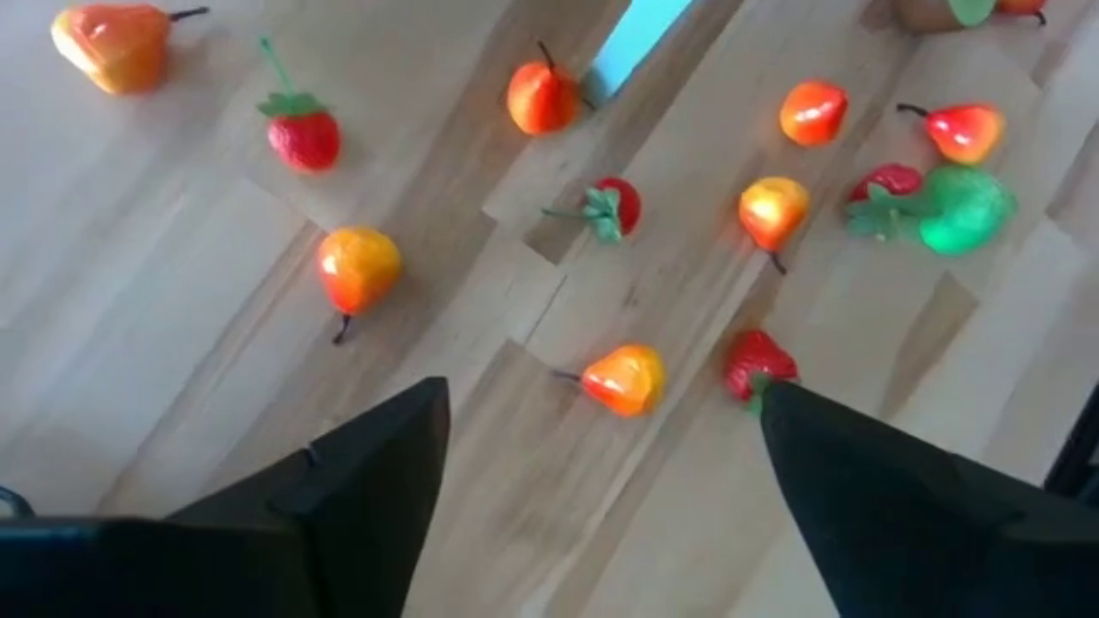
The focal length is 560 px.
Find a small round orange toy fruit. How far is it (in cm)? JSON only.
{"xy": [356, 251], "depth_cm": 21.5}
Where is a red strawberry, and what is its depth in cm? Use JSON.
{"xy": [758, 361], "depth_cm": 26.5}
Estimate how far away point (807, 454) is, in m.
0.089
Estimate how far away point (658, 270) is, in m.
0.274
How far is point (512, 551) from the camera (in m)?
0.257
